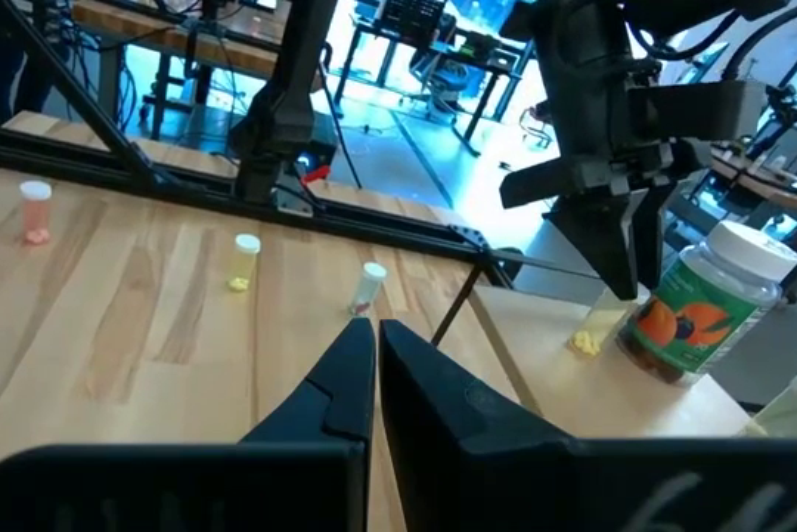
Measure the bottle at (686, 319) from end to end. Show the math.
Actual size ~ 12.0 cm
Endpoints: (641, 366), (768, 236)
Size in the image = sqrt((768 - 641)**2 + (366 - 236)**2) = 182 px
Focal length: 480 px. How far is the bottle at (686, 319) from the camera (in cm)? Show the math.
Depth = focal length * actual size / size in the image = 480 * 12.0 / 182 = 31.6 cm
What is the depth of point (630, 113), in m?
0.299
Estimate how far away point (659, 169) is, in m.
0.318
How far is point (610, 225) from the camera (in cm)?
30.9
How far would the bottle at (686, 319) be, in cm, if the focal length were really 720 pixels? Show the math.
Depth = focal length * actual size / size in the image = 720 * 12.0 / 182 = 47.5 cm
